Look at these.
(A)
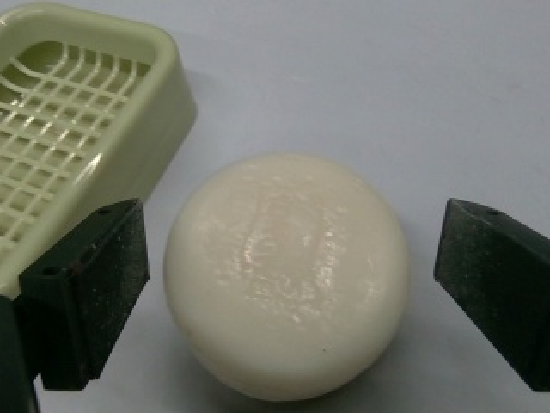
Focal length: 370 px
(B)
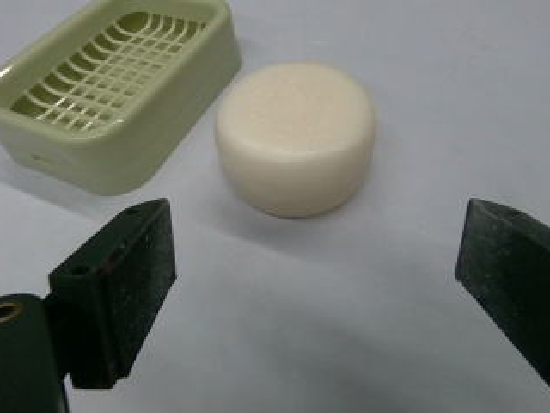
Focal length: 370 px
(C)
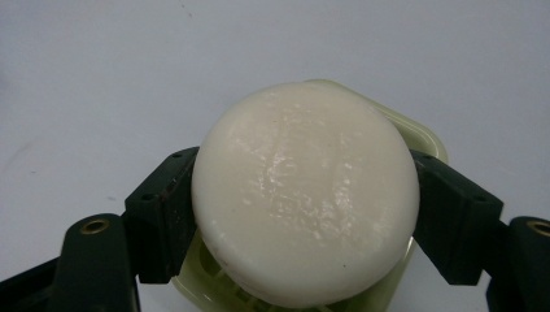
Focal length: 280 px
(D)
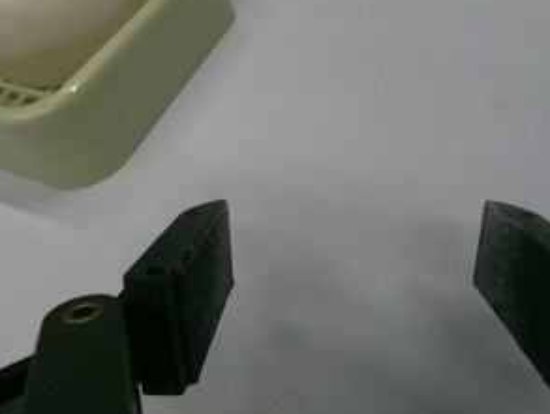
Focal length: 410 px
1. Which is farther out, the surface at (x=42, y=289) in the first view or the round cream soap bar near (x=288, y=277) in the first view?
round cream soap bar near (x=288, y=277) in the first view
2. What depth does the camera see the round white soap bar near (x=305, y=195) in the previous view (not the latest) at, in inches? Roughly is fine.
3
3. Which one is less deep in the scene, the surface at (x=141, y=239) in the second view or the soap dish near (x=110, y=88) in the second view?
surface at (x=141, y=239) in the second view
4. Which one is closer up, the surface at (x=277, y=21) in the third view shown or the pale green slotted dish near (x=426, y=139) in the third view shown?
pale green slotted dish near (x=426, y=139) in the third view shown
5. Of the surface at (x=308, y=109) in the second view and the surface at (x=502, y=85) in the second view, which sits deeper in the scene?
surface at (x=502, y=85) in the second view
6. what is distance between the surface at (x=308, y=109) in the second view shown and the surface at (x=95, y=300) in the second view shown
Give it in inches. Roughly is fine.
4
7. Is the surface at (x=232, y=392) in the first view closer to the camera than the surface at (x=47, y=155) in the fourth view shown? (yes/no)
Yes
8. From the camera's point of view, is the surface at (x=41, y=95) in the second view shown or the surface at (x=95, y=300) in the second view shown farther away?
surface at (x=41, y=95) in the second view shown
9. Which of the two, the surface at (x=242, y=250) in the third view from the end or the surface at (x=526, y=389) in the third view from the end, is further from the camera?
surface at (x=242, y=250) in the third view from the end
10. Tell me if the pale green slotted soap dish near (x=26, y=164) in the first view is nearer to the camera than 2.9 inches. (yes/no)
No
